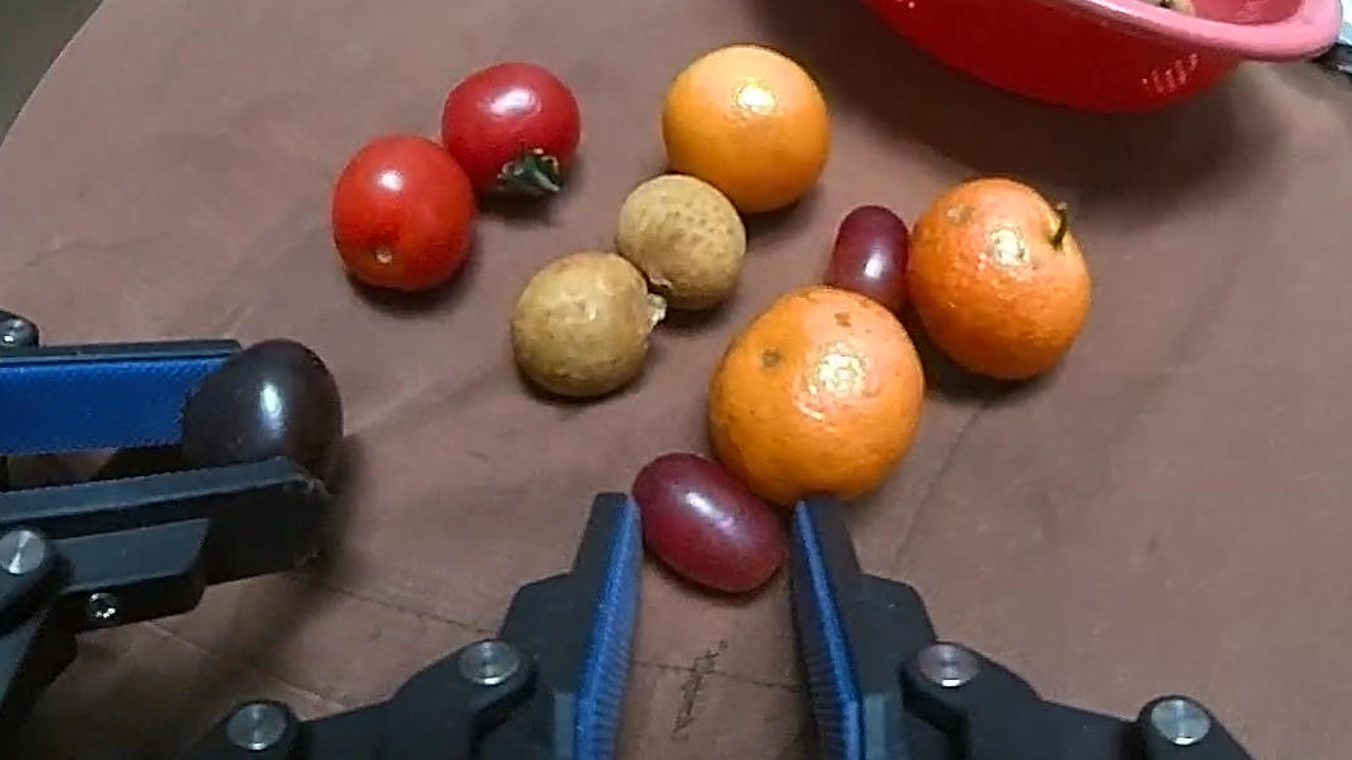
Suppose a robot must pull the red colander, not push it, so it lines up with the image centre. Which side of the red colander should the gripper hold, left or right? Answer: left
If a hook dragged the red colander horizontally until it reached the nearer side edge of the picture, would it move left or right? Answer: right
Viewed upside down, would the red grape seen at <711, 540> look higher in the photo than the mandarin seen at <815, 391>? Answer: yes
